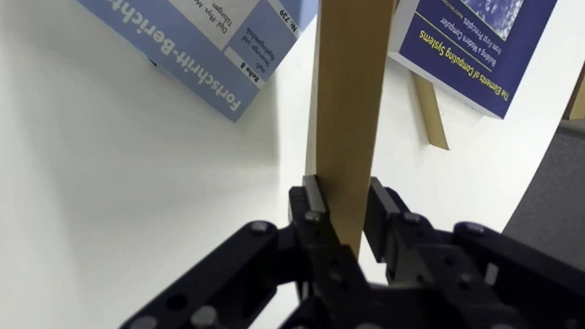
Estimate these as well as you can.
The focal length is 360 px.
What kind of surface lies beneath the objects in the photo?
They are on a plain white tabletop.
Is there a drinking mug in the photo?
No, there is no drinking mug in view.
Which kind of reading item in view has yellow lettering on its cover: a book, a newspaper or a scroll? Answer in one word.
Book
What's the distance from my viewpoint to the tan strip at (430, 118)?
15.2 inches
